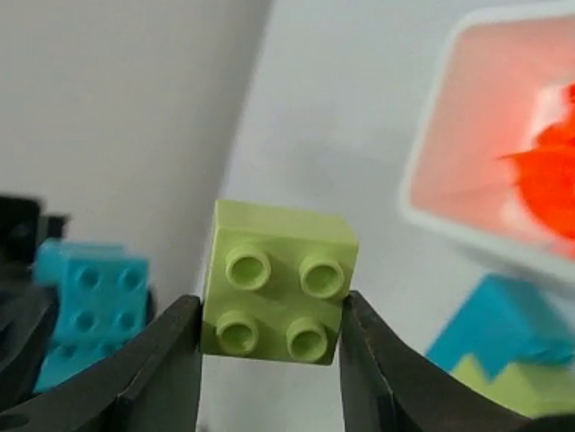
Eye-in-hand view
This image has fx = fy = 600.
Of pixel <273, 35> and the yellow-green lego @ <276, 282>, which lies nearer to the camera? The yellow-green lego @ <276, 282>
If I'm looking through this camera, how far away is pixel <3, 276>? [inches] 11.4in
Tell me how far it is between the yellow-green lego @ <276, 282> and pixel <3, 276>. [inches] 8.3in
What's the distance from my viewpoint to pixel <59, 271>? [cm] 23.0cm
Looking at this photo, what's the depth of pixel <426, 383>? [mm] 87mm
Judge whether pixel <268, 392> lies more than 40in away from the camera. No
